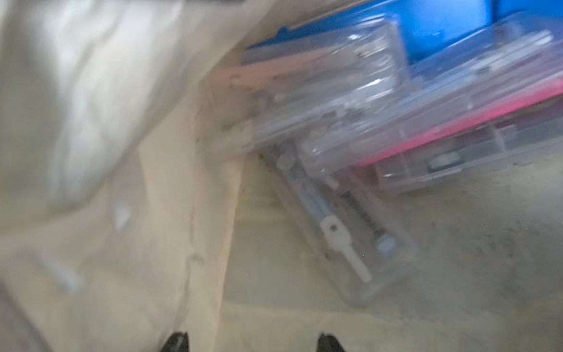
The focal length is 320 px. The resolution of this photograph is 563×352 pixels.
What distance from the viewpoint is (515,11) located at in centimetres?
19.2

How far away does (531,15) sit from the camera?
0.621ft

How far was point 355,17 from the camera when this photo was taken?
204 millimetres

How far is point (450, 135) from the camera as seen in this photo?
0.188m

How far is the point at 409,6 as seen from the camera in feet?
0.642

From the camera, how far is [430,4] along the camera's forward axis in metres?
0.193

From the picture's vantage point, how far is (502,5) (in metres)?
0.191

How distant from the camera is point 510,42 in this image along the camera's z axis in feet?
0.599
